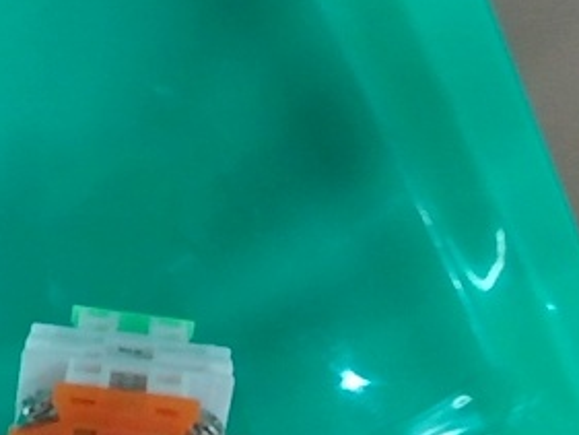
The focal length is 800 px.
1. What's the as-the-crow-flies distance from the surface at (x=332, y=231) to the surface at (x=460, y=87)? Give it in centimeters.
4.9 cm
2. Work out how far the surface at (x=332, y=231) is from the camera's viewpoint. Give it in centimeters.
20.9 cm
3. I need to know: is the surface at (x=460, y=87) nearer the camera than the surface at (x=357, y=318) is? Write 1 for yes and 0 for no.
1
4. Tell me the distance from the camera to the surface at (x=330, y=203). Give it in centimeters.
20.4 cm
5. Camera-to-surface at (x=151, y=275) range? Give it in centimeters.
20.2 cm
